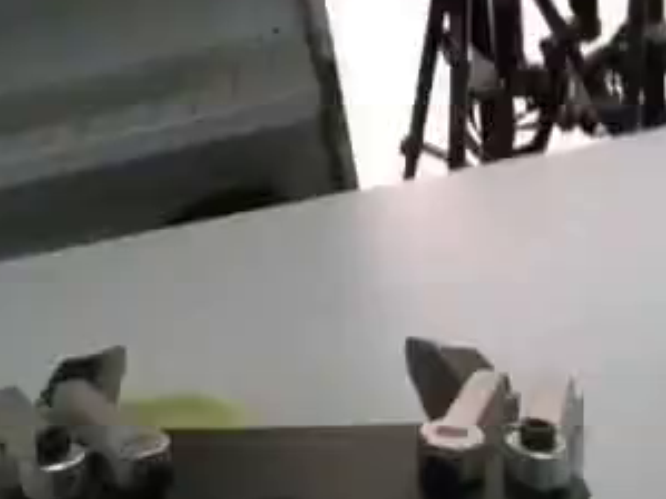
(1) I need to know: is the spot at x=246, y=417 nearer the camera than the spot at x=165, y=148 is?
Solution: yes
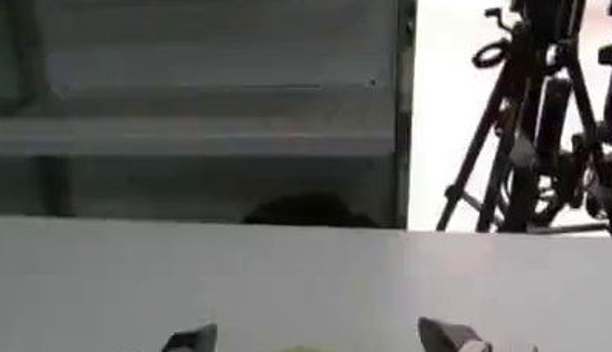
(2) I need to know: is the spot at x=557, y=53 nearer the camera than the spot at x=285, y=10 is?
Solution: yes
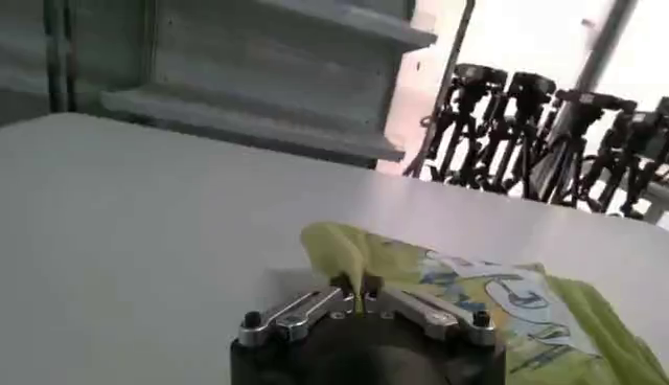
(3) I need to know: is the spot at x=83, y=102 nearer the camera than the spot at x=187, y=62 is?
Solution: yes
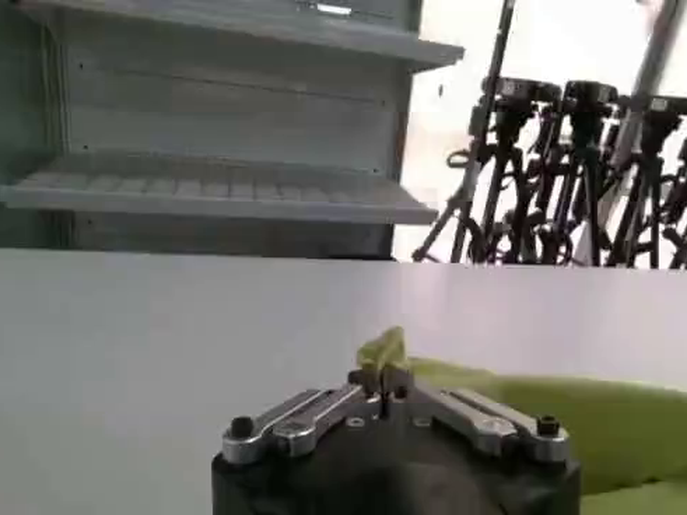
(4) I need to know: is the spot at x=398, y=86 nearer the camera than the spot at x=51, y=143 is?
Solution: no
